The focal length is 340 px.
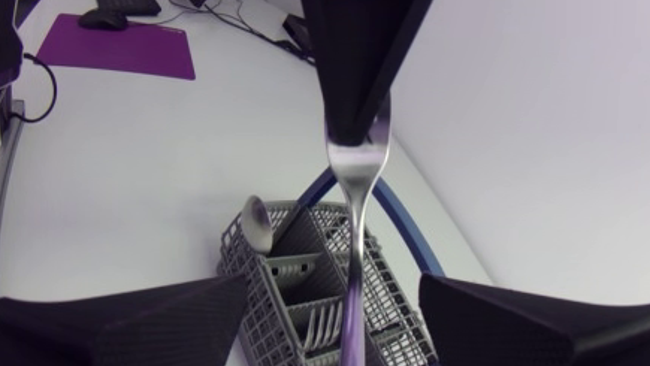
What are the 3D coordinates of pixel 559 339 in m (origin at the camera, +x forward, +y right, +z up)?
(0.040, 0.037, -0.025)

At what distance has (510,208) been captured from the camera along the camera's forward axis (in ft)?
2.296

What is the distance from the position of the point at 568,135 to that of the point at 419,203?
384 mm

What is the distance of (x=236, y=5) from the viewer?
112.3 centimetres

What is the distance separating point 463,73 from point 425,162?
26.1 cm

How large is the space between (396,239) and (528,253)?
329mm

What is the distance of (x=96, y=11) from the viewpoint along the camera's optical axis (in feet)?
1.869

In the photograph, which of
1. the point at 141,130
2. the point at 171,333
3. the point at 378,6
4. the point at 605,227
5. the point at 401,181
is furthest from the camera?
the point at 401,181

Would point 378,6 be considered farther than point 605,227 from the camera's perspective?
No

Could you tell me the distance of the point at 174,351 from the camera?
6.4 cm

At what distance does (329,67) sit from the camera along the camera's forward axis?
97 mm

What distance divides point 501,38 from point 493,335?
0.863 meters

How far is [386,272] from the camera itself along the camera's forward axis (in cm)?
36.1

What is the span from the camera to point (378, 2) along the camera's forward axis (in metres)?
0.083

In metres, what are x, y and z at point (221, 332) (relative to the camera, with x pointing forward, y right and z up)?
(0.090, -0.031, -0.044)

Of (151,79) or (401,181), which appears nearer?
(151,79)

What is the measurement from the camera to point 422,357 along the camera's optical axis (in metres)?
0.294
